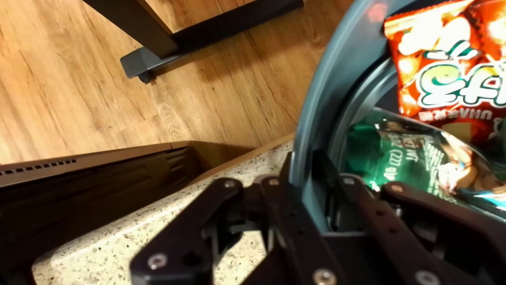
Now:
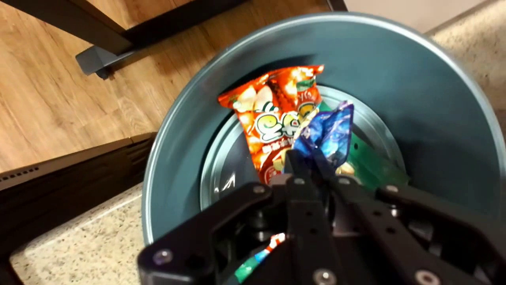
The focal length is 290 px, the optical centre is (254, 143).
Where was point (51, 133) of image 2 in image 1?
[89, 137]
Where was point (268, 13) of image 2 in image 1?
[319, 21]
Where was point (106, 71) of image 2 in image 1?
[148, 75]
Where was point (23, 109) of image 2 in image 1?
[64, 110]
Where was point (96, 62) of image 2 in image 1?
[140, 65]
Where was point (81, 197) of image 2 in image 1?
[119, 200]
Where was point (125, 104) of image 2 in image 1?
[164, 110]
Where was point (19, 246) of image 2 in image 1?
[45, 252]
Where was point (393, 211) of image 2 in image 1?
on the gripper
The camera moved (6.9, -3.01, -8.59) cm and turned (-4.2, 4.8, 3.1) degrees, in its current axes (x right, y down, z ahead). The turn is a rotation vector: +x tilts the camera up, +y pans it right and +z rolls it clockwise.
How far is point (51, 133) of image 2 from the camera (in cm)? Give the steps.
In image 1: (89, 137)
Lens distortion: small
With the camera's turn undone = (89, 137) rotated by (4.2, -4.8, -3.1) degrees = (54, 125)
Parallax in y = 125 - 133 = -8 px, too small to triangulate
Depth ≈ 113.9 cm
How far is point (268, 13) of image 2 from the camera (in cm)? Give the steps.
In image 1: (319, 21)
Lens distortion: small
With the camera's turn undone = (319, 21) rotated by (4.2, -4.8, -3.1) degrees = (288, -6)
Parallax in x = 288 - 268 = 20 px
Pixels from centre = 288 - 254 = 34 px
Depth = (focal length · move right - pixels from centre · move ahead) / parallax = (290 · 6.9 - 34 · (-8.59)) / 20 = (2001 - (-292.06)) / 20 = 2293.06 / 20 = 114.7 cm
